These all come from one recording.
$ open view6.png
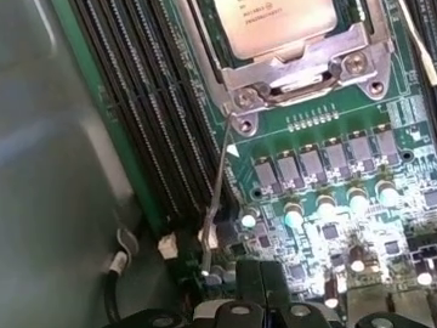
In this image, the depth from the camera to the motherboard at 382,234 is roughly 21.7 centimetres.
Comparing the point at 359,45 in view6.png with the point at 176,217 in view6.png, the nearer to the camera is the point at 359,45 in view6.png.
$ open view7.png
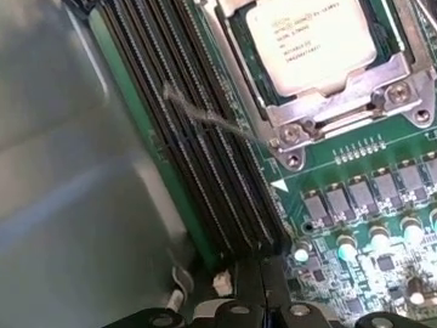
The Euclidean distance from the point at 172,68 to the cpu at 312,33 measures 6.6 centimetres.
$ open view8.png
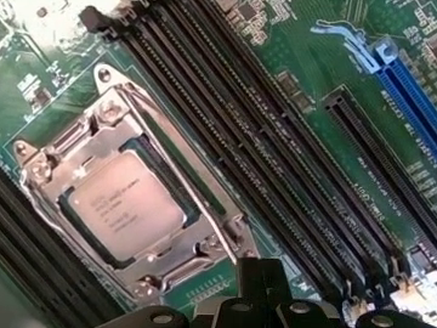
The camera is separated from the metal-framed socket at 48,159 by 20.8 centimetres.
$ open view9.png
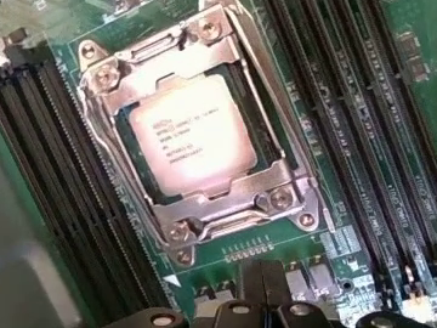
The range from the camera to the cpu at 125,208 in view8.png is 20.3 centimetres.
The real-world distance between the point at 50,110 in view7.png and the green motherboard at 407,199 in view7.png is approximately 15.1 centimetres.
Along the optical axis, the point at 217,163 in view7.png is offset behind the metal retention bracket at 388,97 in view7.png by 3.5 centimetres.
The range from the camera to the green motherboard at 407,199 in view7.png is 20.4 centimetres.
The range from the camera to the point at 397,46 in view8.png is 16.1 centimetres.
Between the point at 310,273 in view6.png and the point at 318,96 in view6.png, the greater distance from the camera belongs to the point at 310,273 in view6.png.
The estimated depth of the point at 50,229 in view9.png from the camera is 22.0 centimetres.
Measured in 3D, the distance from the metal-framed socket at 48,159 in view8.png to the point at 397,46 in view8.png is 14.8 centimetres.
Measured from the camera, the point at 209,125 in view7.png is 21.6 centimetres away.
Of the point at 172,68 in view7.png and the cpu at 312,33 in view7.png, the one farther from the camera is the point at 172,68 in view7.png.
